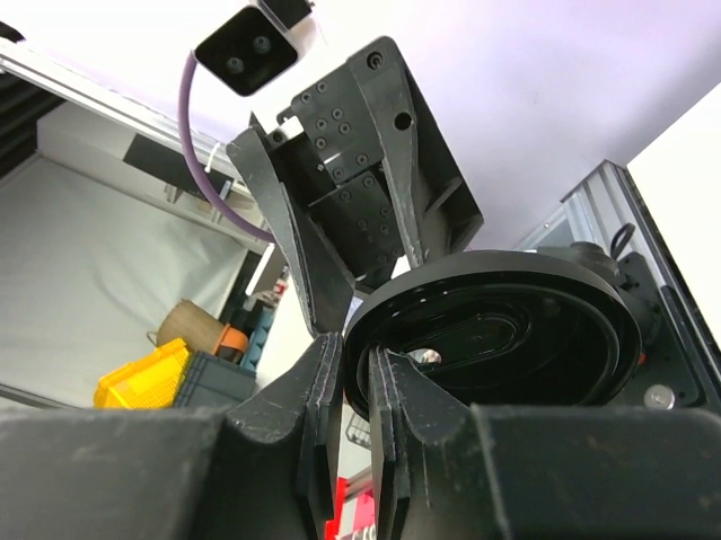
So which is further, the surface at <451, 362> or the surface at <159, 260>? -> the surface at <159, 260>
am i right that the surface at <556, 17> is further from camera than the surface at <713, 251> -> yes
What's the z-distance of the surface at <711, 153> from the camera? -> 506 mm
